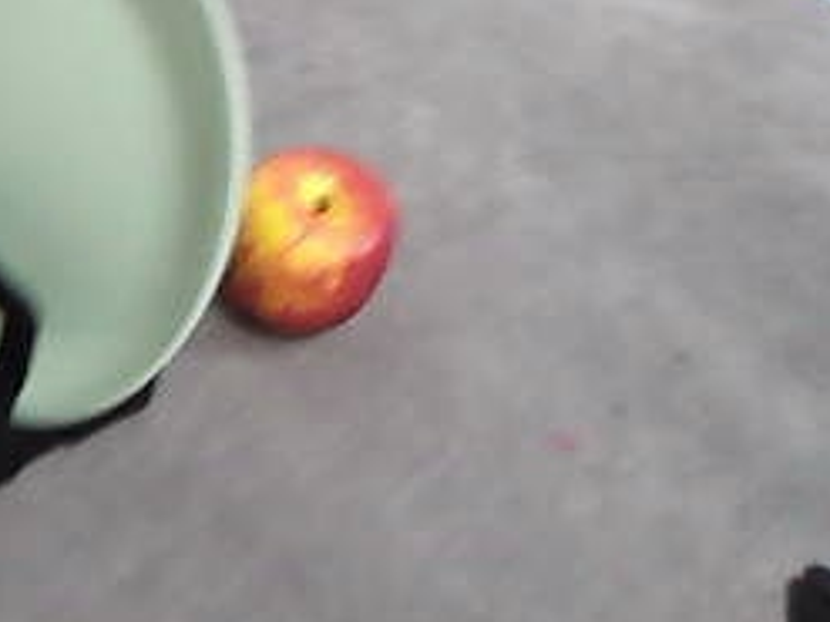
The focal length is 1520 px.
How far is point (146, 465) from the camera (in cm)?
58.2
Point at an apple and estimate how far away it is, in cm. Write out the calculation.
Location: (314, 233)
Endpoints: (293, 331), (335, 151)
Size in pixels = sqrt((335 - 293)^2 + (331 - 151)^2) = 185 px
Physical size: about 7.7 cm
Distance from the camera = focal length * physical size / size in pixels = 1520 * 7.7 / 185 = 63.3 cm
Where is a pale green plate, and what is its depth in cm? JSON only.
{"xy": [31, 31], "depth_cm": 56.2}
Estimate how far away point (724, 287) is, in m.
0.738
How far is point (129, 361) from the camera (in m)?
0.532
